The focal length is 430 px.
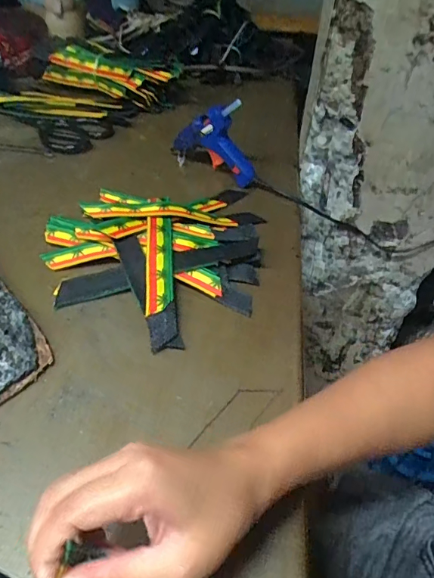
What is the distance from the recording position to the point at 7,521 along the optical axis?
293mm

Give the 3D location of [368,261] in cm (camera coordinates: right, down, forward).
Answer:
(21.8, -4.0, 62.3)

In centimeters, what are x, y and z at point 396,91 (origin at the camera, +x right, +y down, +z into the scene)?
(19.2, -21.2, 46.4)

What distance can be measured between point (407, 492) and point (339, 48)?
479 mm

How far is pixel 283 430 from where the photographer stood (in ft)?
0.92

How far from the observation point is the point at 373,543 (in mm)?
416

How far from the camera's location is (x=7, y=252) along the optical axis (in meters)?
0.50

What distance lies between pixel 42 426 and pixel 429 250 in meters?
0.52

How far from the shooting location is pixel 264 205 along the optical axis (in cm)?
55.9

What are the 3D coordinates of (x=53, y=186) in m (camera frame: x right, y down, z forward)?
(-0.226, -0.141, 0.599)

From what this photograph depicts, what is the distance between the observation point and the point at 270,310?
0.43m

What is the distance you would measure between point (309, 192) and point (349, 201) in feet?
0.25

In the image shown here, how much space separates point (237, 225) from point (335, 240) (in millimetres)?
167

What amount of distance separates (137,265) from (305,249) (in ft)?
0.99

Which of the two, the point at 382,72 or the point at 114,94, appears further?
the point at 114,94

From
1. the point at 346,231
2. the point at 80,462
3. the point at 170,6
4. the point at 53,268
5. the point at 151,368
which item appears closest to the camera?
the point at 80,462

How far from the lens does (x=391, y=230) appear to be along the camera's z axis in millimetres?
578

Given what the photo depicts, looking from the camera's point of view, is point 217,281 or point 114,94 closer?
point 217,281

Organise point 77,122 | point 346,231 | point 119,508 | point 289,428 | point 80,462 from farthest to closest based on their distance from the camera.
point 77,122 > point 346,231 > point 80,462 > point 289,428 > point 119,508

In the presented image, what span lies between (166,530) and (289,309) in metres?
0.26

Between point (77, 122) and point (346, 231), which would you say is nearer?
point (346, 231)

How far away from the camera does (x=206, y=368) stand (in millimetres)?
384

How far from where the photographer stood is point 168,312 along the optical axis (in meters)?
0.41
